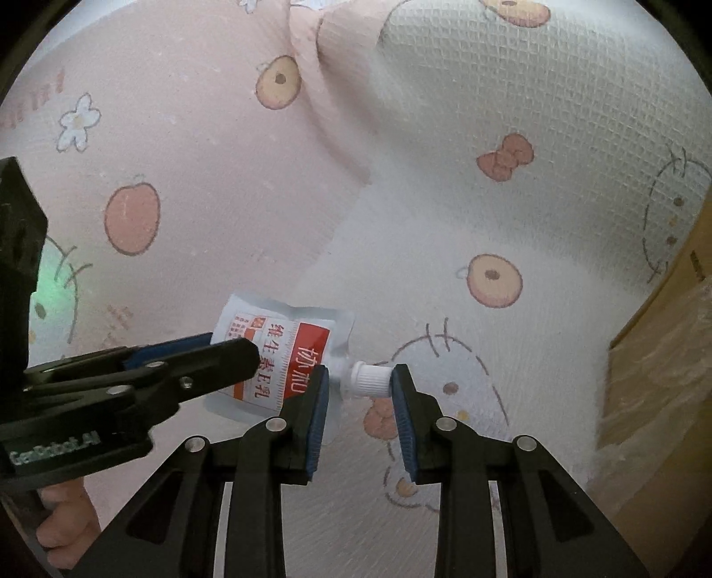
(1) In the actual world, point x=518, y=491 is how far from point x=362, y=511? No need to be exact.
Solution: about 152 millimetres
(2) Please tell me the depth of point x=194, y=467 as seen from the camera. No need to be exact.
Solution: about 55 millimetres
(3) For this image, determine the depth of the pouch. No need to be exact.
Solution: about 135 millimetres
